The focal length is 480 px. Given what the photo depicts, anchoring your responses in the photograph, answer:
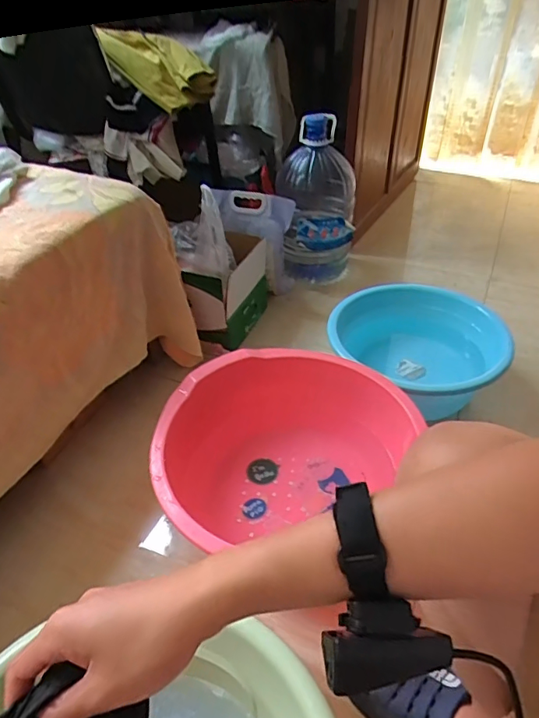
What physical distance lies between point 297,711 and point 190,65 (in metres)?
1.400

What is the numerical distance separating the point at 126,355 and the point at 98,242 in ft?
0.845

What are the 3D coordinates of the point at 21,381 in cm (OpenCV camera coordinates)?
(-43.8, 4.1, 85.2)

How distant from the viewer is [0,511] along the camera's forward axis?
0.965m

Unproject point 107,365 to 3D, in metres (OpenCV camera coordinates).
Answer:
(-0.350, 0.014, 1.044)

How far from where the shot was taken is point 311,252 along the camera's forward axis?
5.096ft

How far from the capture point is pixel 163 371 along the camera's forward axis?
1280mm

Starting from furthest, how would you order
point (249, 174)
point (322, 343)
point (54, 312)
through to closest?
point (249, 174) → point (322, 343) → point (54, 312)

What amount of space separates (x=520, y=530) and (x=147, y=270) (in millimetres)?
987

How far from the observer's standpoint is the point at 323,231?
4.952 feet

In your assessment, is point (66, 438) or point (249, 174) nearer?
point (66, 438)

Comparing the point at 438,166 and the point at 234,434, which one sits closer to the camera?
the point at 234,434

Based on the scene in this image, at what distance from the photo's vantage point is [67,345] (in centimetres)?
93.5

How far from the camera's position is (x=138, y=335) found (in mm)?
1116

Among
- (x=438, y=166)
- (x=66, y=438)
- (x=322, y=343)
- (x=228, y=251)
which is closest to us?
(x=66, y=438)

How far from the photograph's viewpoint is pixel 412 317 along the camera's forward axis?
50.48 inches

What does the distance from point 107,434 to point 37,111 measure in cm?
100.2

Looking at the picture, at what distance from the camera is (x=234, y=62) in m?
1.571

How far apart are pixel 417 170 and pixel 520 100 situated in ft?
1.748

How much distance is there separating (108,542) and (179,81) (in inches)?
45.05

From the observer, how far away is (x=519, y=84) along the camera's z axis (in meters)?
2.154

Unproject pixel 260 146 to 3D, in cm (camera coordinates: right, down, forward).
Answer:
(-3.4, -80.1, 181.4)

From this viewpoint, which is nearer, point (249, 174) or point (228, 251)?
point (228, 251)
